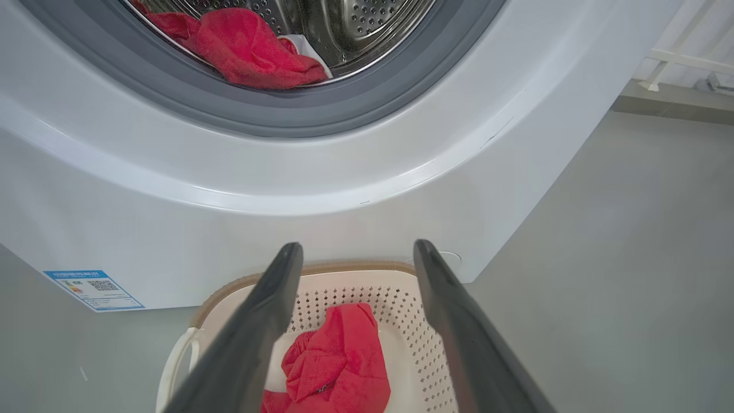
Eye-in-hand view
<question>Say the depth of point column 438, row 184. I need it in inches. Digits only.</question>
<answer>11.6</answer>
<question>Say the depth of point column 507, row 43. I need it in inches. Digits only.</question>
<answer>8.4</answer>
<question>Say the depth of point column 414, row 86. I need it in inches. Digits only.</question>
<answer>9.0</answer>
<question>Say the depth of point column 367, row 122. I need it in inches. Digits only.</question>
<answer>9.8</answer>
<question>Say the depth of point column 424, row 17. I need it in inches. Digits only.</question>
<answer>8.8</answer>
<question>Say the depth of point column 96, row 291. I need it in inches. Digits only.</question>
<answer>13.5</answer>
